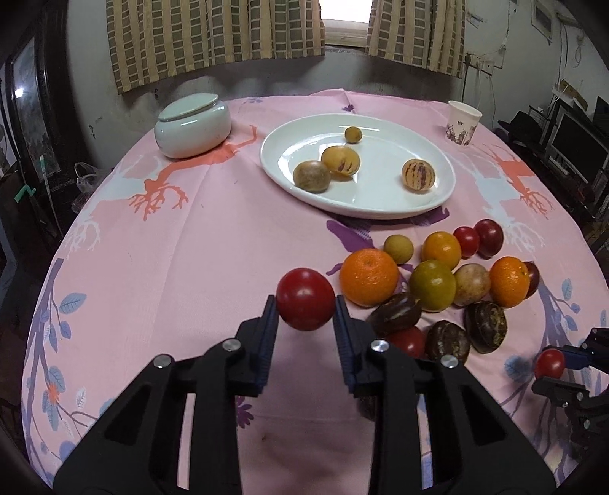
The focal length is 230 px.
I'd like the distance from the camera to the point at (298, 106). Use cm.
45.0
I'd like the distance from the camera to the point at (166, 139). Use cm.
29.9
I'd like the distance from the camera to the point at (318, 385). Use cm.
13.8
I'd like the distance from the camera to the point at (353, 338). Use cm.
8.5
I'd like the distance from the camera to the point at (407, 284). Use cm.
18.3
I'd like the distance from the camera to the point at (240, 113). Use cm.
42.4
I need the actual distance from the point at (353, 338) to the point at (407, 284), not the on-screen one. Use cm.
11.9
